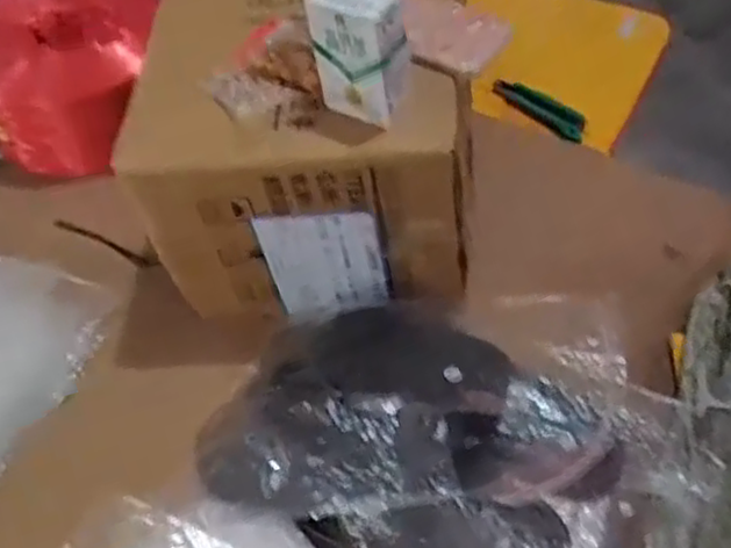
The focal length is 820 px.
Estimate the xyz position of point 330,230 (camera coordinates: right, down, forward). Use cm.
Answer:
(-2.9, -3.8, 72.1)

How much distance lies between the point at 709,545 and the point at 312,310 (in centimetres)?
42.3

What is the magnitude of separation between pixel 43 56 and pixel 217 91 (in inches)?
16.01

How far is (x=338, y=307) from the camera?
0.82 m

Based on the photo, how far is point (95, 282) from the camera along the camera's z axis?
2.883ft

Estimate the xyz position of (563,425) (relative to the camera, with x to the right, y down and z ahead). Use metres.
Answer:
(0.170, 0.130, 0.687)

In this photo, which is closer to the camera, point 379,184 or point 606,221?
point 379,184

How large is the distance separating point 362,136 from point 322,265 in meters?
0.15

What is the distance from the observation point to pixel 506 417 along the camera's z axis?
2.255 feet

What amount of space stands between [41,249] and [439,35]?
490 mm

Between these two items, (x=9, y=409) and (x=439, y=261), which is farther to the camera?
(x=9, y=409)

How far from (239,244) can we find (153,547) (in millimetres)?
261

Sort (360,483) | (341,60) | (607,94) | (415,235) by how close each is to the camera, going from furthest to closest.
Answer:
(607,94) → (415,235) → (341,60) → (360,483)

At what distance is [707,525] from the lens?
0.66 meters

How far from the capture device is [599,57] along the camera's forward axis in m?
1.01

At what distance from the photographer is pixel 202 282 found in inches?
30.95

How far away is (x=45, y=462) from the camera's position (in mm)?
740

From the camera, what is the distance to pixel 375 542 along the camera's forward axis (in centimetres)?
66.8

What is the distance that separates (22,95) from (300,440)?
0.60 metres

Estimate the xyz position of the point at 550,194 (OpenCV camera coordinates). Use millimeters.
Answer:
(213, -91, 928)

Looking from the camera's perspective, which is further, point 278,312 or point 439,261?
point 278,312

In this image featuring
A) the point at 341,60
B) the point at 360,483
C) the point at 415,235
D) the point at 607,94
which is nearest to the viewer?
the point at 360,483

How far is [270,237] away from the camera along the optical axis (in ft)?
2.40
